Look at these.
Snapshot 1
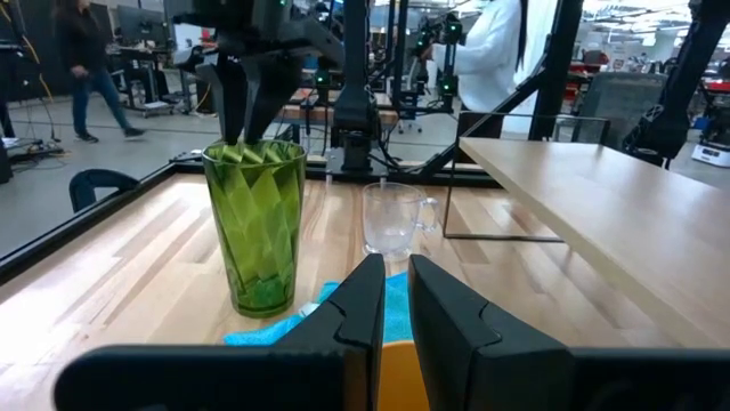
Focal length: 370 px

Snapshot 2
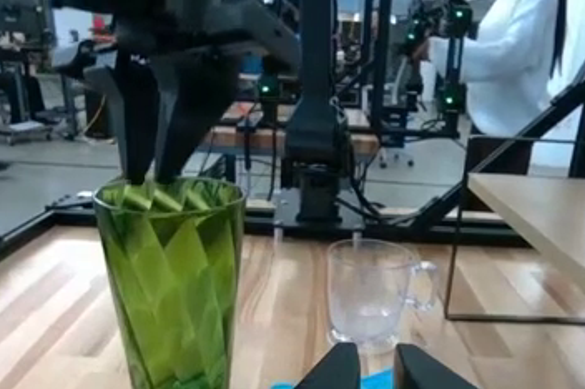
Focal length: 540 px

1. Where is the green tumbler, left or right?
left
